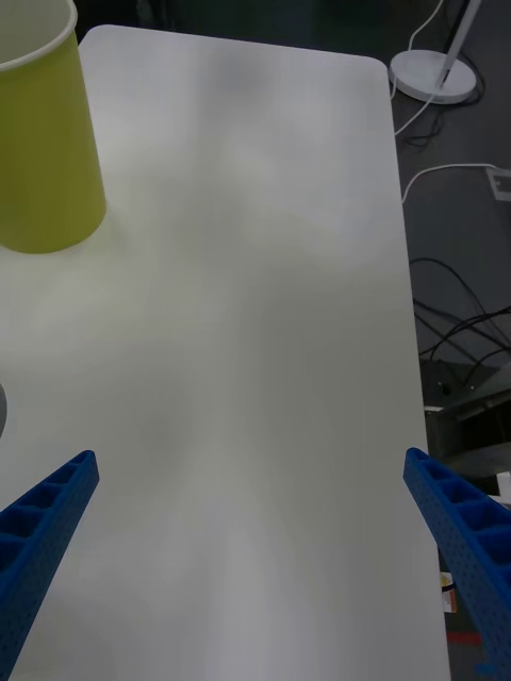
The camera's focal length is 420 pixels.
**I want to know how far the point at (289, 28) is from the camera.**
about 251.5 centimetres

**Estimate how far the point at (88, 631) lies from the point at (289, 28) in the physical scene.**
about 308.0 centimetres

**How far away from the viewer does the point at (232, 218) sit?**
about 58.7 centimetres

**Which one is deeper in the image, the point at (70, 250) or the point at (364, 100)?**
the point at (364, 100)

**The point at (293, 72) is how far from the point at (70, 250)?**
about 57.1 centimetres

